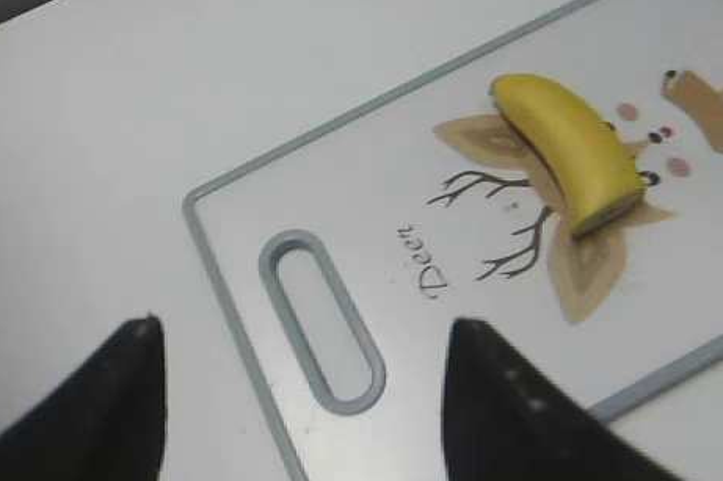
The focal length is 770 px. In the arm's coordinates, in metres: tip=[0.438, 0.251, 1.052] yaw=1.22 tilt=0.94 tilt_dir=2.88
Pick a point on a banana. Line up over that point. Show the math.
Banana: at (577, 144)
Where the gripper would land: below the picture
Gap right in the picture ≈ 0.122 m
Gap up in the picture ≈ 0.199 m
Picture right, in the arm's axes = (cos(yaw), sin(yaw)) = (cos(1.22), sin(1.22)) = (0.344, 0.939)
Picture up, in the arm's axes = (-sin(yaw), cos(yaw)) = (-0.939, 0.344)
Move = gap right · picture right + gap up · picture up = 0.122 · (0.344, 0.939) + 0.199 · (-0.939, 0.344) = (-0.145, 0.183) m
New position = tip + move = (0.438, 0.251) + (-0.145, 0.183) = (0.293, 0.434) m
Length of the move = √((-0.145)² + 0.183²) = 0.233 m
Already lined up (within 0.02 m)? 0.233 ≥ 0.02, so no
